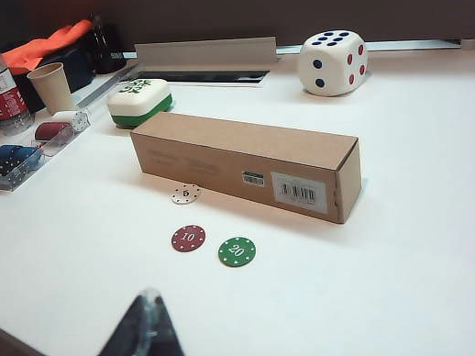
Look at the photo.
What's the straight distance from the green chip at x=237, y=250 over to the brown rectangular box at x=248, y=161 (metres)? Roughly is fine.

0.10 m

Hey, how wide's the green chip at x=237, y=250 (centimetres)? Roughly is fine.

4 cm

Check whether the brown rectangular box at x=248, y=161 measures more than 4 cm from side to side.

yes

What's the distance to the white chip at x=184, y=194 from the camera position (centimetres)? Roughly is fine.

53 cm

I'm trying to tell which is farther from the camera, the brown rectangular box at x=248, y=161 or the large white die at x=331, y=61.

the large white die

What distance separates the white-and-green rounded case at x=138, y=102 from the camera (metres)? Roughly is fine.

0.70 m

